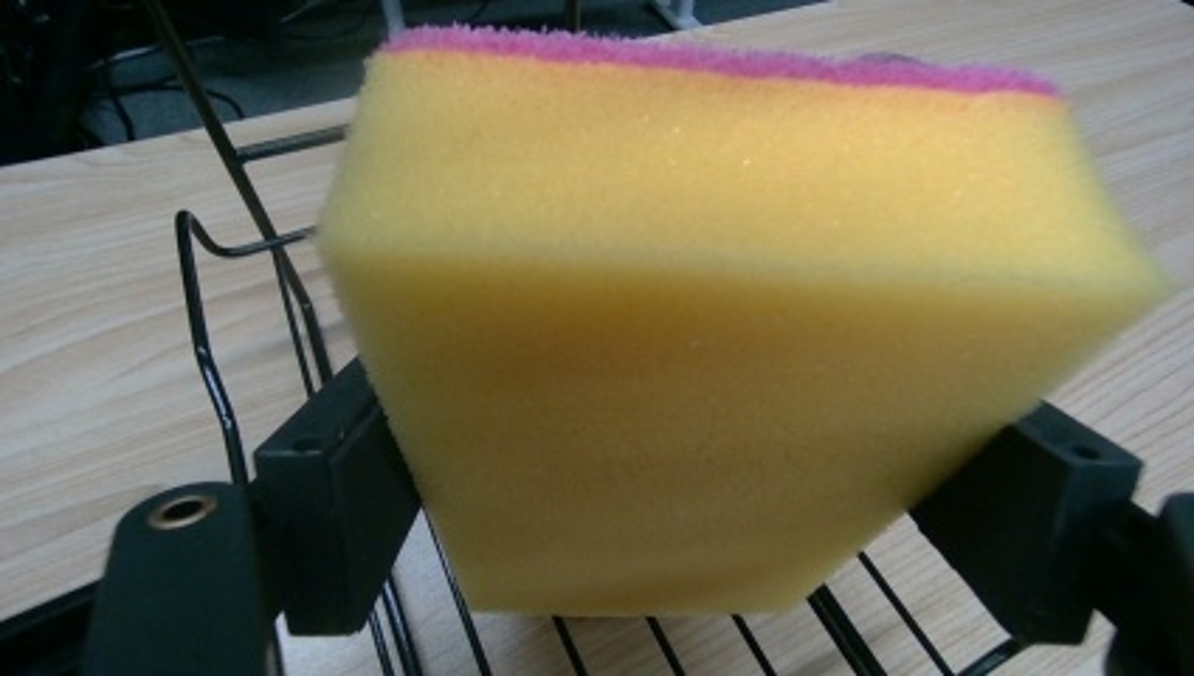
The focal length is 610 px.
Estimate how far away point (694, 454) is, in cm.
6.7
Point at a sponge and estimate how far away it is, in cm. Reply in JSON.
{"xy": [719, 325], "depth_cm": 4.9}
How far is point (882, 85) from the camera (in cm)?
5.1
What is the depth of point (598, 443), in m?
0.065
